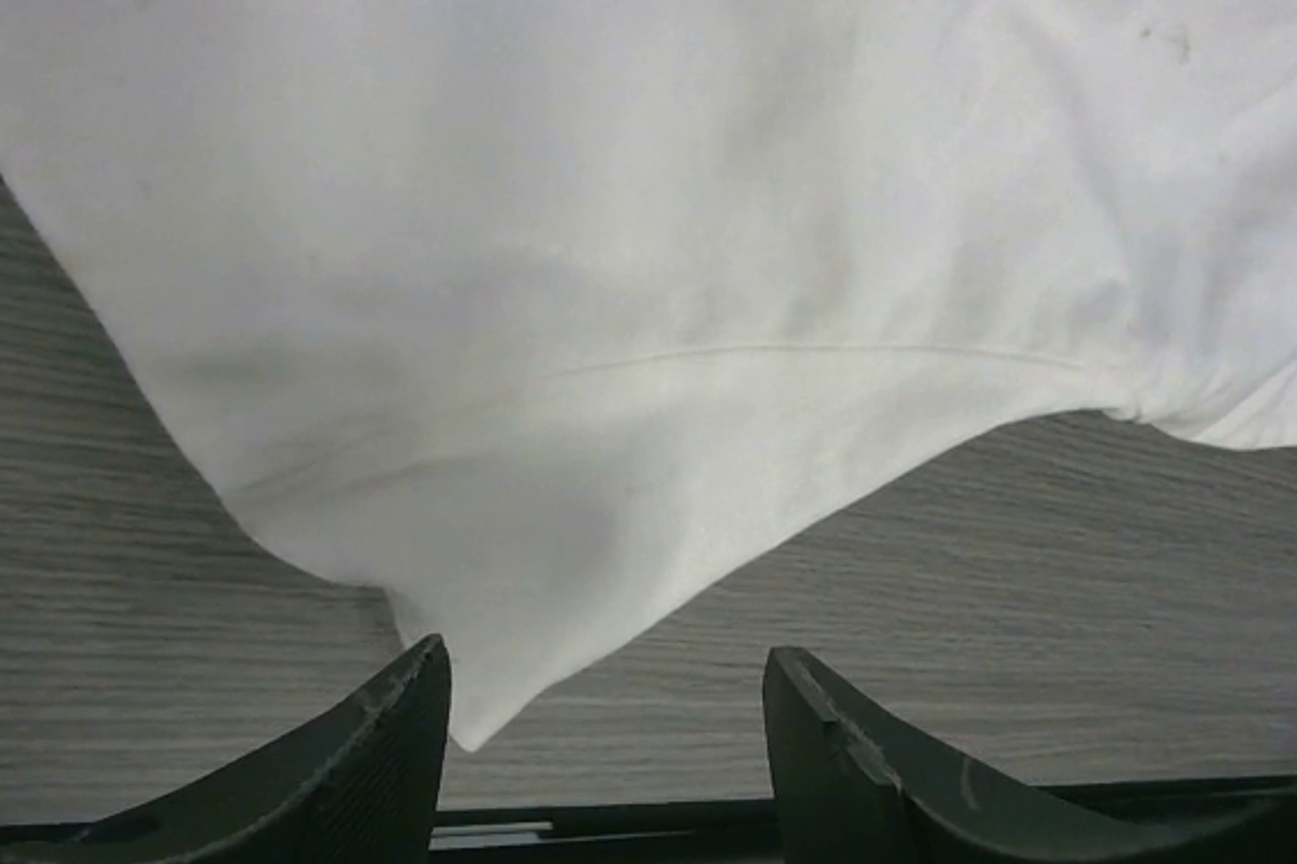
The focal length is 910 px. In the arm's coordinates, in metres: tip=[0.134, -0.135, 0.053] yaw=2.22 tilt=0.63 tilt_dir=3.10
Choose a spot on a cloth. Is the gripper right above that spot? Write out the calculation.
Cloth: at (526, 305)
Where the gripper would land: (527, 567)
Gap right in the picture ~ 0.001 m
Gap up in the picture ~ 0.052 m
Picture right, in the arm's axes = (cos(yaw), sin(yaw)) = (cos(2.22), sin(2.22)) = (-0.605, 0.797)
Picture up, in the arm's axes = (-sin(yaw), cos(yaw)) = (-0.797, -0.605)
Move = gap right * picture right + gap up * picture up = 0.001 * (-0.605, 0.797) + 0.052 * (-0.797, -0.605) = (-0.042, -0.031) m
Target = tip + move = (0.134, -0.135) + (-0.042, -0.031) = (0.092, -0.166) m
Length of the move = sqrt((-0.042)**2 + (-0.031)**2) = 0.052 m
Lined up (within 0.02 m)? 0.052 >= 0.02, so no
